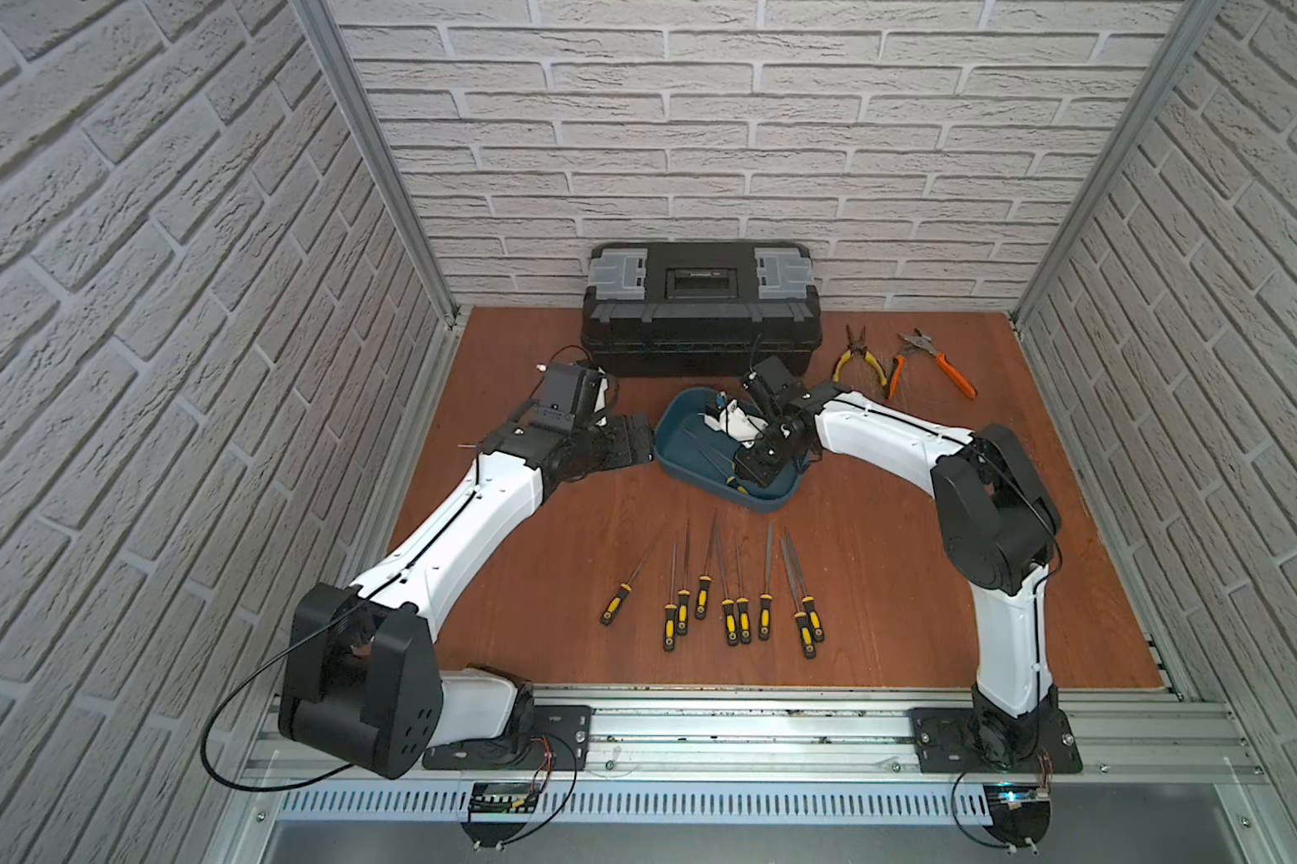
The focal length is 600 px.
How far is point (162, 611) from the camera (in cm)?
61.3
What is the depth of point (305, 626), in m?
0.417
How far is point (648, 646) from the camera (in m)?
0.831
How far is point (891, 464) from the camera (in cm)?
62.5
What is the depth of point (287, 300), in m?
0.785
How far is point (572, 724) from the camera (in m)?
0.761
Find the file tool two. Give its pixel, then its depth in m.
(671, 610), 0.852 m
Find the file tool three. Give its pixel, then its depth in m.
(683, 595), 0.862 m
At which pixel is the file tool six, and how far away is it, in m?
(742, 635), 0.824 m
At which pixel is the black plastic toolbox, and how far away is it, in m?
(652, 309), 0.995 m
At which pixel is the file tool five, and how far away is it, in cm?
(731, 618), 84.2 cm
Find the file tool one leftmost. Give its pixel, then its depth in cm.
(609, 615), 84.6 cm
